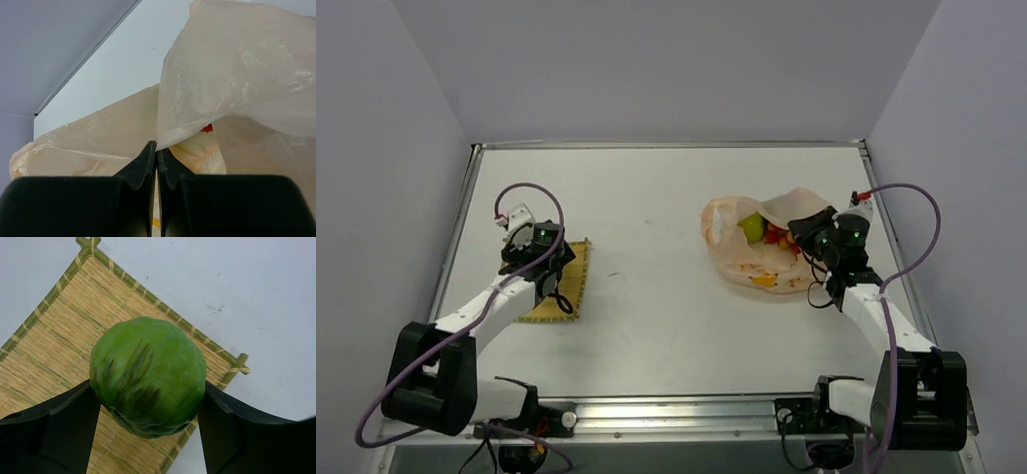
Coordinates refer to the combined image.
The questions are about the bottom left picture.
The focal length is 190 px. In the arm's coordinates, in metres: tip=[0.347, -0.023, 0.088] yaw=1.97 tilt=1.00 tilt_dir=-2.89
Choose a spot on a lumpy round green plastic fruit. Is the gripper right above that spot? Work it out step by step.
Lumpy round green plastic fruit: pixel (148, 380)
Where the gripper would land: (148, 380)
Offset right in the picture ≈ -0.009 m
Offset up in the picture ≈ 0.001 m
Picture right, in the arm's axes = (cos(yaw), sin(yaw)) = (cos(1.97), sin(1.97)) = (-0.389, 0.921)
Picture up, in the arm's axes = (-sin(yaw), cos(yaw)) = (-0.921, -0.389)
Move = offset right * picture right + offset up * picture up = -0.009 * (-0.389, 0.921) + 0.001 * (-0.921, -0.389) = (0.003, -0.009) m
Target = tip + move = (0.347, -0.023) + (0.003, -0.009) = (0.350, -0.032) m
Distance to move = sqrt(0.003^2 + (-0.009)^2) = 0.009 m
Lined up (within 0.02 m)? 0.009 < 0.02, so yes
